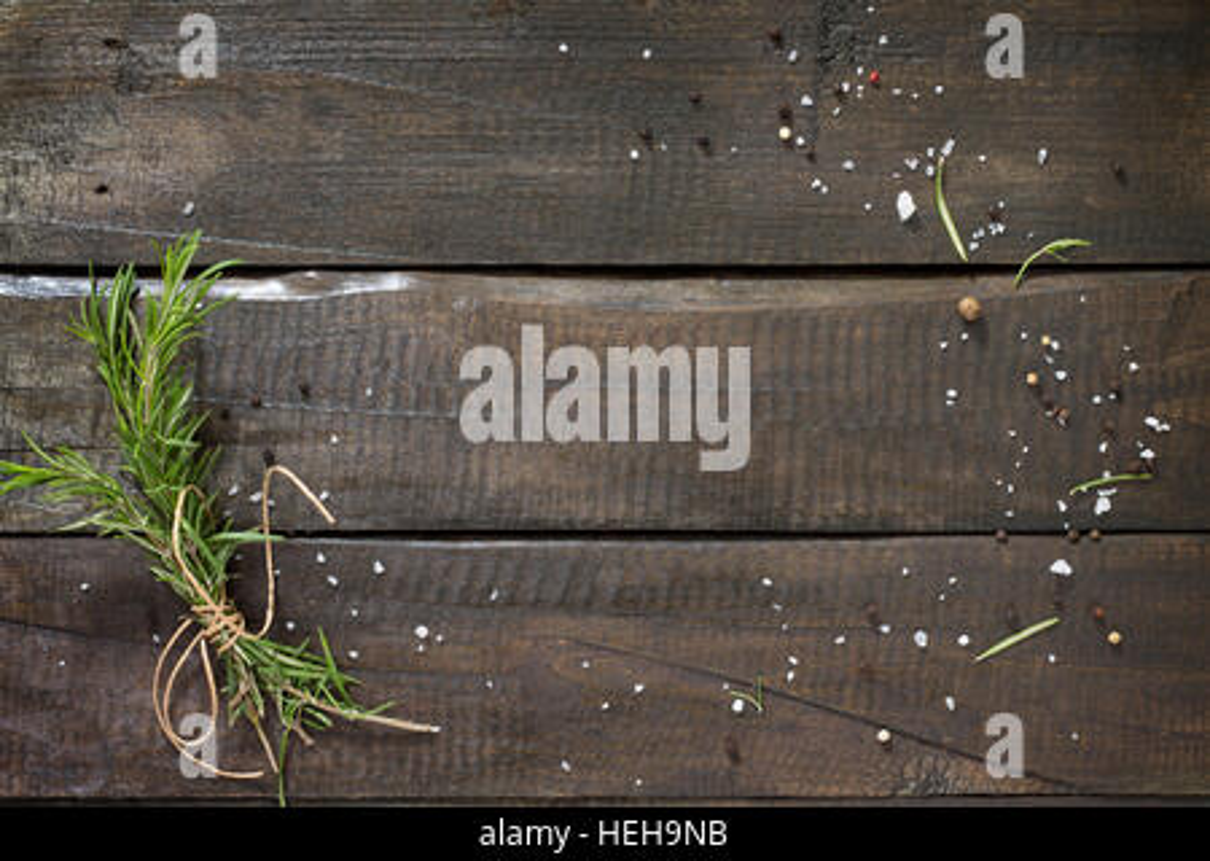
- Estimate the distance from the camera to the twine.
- Around 47.4 cm.
